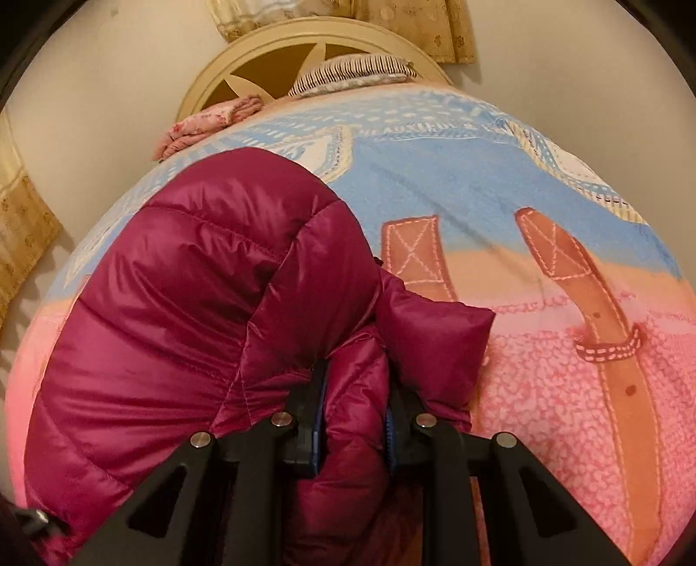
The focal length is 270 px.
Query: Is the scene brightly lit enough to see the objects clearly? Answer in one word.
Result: Yes
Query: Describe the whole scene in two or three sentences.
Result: A black gripper is holding a shiny magenta padded item, which looks like a puffer jacket, above a bed. The bed has a colorful cover in blue, orange and pink with printed strap designs, and a striped pillow and a folded pink cloth lie near the rounded headboard. Plain light walls and patterned yellowish curtains are in the background.
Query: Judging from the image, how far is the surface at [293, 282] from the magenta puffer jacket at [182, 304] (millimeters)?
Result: 39 millimeters
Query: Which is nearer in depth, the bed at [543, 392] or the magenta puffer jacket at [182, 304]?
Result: the magenta puffer jacket
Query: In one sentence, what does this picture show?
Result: It shows a black gripper grasping a magenta puffy garment over a bed with a colorful printed cover.
